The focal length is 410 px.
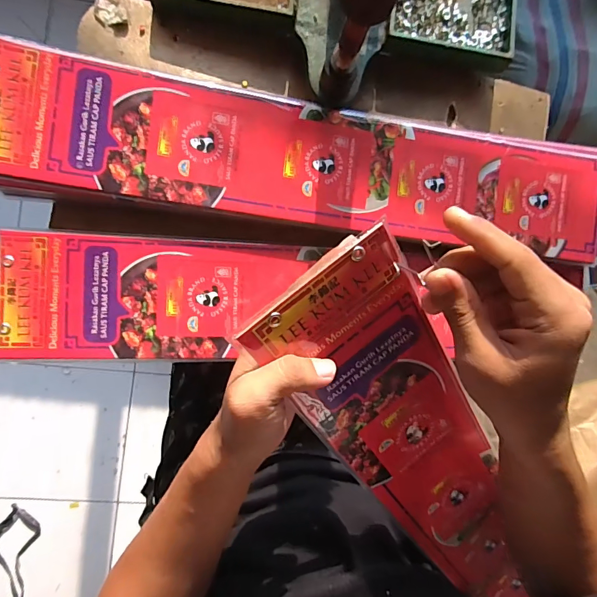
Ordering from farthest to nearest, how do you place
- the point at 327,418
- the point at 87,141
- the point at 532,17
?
the point at 532,17
the point at 87,141
the point at 327,418

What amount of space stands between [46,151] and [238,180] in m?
0.157

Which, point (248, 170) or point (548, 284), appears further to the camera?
point (248, 170)

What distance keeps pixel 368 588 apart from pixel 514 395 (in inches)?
8.77

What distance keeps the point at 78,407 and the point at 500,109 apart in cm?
107.3

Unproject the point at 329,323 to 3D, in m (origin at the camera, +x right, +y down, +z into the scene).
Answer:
(0.019, 0.016, 0.252)

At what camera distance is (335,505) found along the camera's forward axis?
0.384 metres

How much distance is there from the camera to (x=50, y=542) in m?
0.983

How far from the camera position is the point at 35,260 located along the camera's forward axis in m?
0.348

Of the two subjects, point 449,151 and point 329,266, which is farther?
point 449,151

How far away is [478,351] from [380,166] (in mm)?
227

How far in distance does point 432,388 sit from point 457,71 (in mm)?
344

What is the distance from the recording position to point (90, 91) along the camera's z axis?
1.137ft

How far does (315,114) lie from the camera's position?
38.2 centimetres

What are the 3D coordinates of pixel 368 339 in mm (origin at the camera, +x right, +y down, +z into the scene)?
(46, 27, 270)

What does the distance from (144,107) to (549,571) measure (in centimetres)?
51.8

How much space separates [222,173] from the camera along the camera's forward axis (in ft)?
1.201

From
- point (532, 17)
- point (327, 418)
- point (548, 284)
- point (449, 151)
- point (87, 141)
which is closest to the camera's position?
point (548, 284)

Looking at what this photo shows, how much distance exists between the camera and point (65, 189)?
346mm

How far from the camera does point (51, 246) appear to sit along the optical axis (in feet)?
1.151

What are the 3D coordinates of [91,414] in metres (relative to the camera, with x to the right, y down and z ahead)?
(-0.523, 0.292, 1.021)

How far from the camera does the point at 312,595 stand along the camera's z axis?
32.2 centimetres

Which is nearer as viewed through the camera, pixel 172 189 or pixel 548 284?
pixel 548 284
